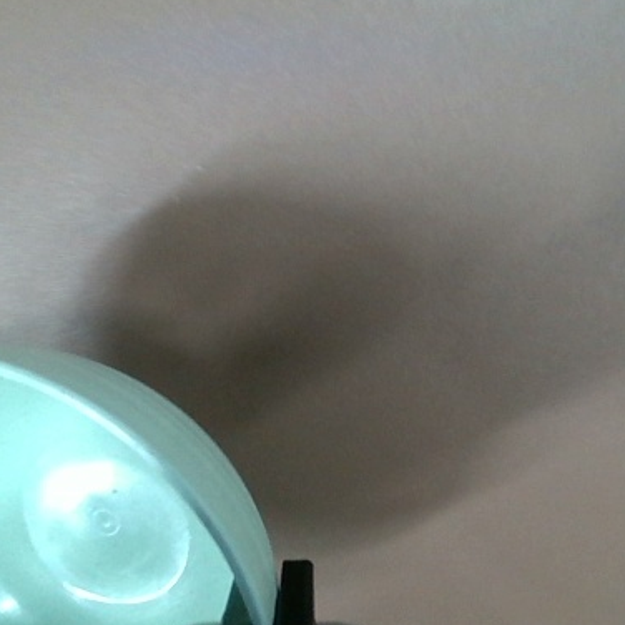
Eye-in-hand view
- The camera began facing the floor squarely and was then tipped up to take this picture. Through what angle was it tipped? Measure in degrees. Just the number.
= 20
